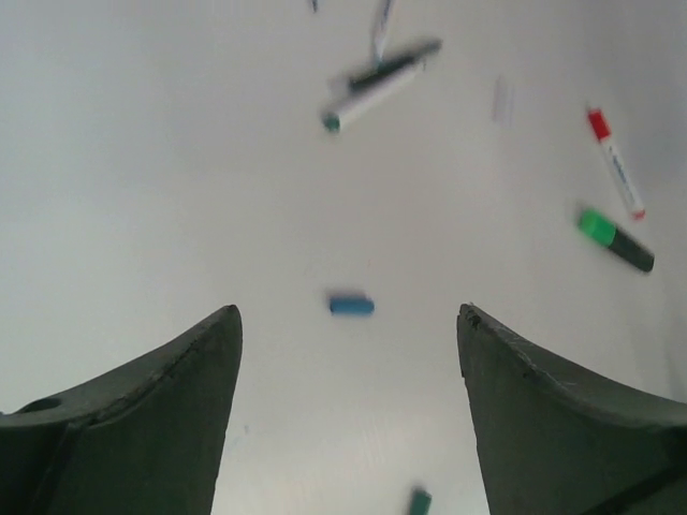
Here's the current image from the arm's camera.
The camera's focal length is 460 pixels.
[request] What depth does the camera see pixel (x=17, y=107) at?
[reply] 0.267 meters
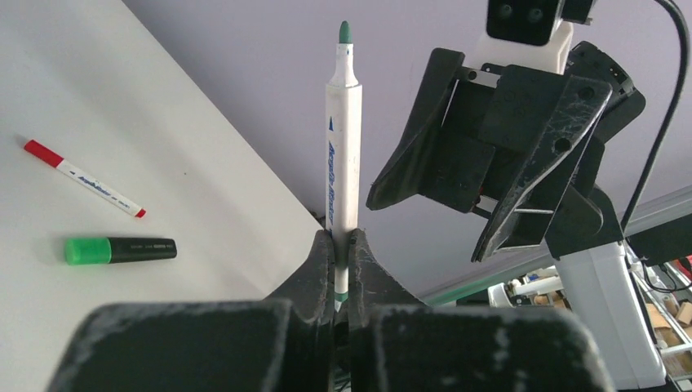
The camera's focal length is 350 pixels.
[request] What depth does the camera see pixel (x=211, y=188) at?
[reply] 0.509 meters
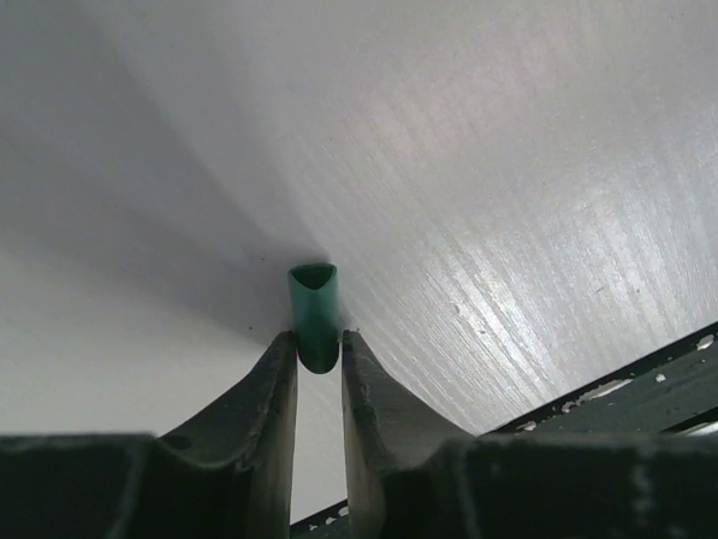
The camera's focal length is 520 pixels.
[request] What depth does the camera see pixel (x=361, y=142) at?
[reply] 0.120 meters
